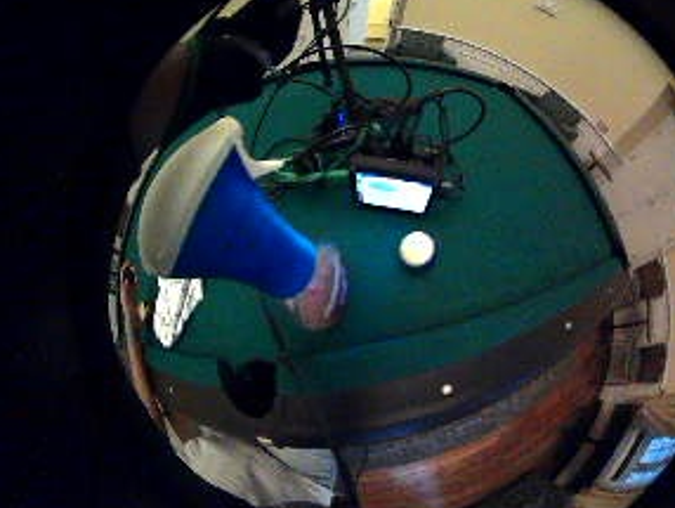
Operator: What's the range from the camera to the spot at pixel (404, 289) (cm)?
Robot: 25.6 centimetres
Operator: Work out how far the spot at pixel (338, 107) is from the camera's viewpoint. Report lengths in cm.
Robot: 33.2 centimetres
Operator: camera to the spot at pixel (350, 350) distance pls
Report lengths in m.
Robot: 0.206 metres
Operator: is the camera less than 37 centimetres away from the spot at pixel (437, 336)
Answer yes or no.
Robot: yes
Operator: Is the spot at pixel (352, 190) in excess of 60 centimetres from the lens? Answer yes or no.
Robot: no
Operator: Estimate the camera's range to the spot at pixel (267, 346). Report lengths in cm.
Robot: 26.7 centimetres
